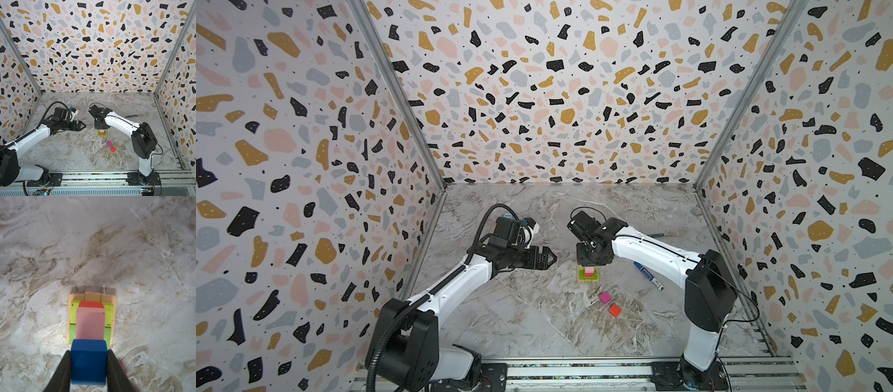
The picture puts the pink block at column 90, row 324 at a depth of 109 mm.
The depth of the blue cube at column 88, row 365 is 86 mm.
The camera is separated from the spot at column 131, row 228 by 170 mm.
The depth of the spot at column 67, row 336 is 174 mm.
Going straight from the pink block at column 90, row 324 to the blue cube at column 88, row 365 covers 33 mm.
